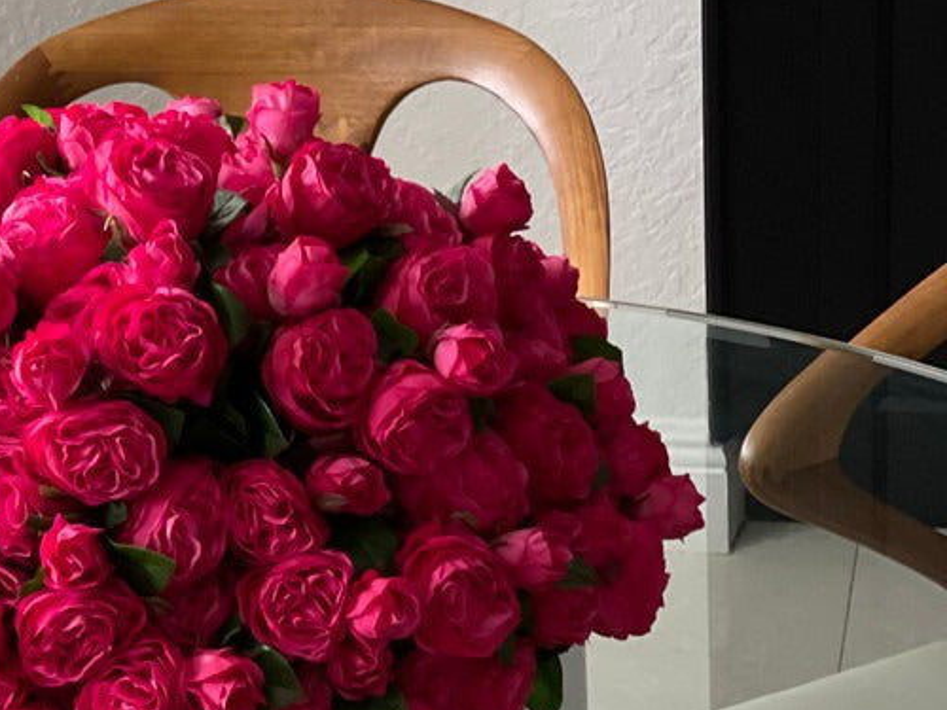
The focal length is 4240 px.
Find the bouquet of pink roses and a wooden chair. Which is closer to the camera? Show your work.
Bouquet of pink roses: at (177, 468), depth ≈ 215.9 cm
Wooden chair: at (334, 65), depth ≈ 340.2 cm
Comparison: 215.9 < 340.2
Closer to the camera: bouquet of pink roses
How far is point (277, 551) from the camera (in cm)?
213.9
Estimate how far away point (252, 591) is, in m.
2.139
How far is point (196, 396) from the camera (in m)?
2.169
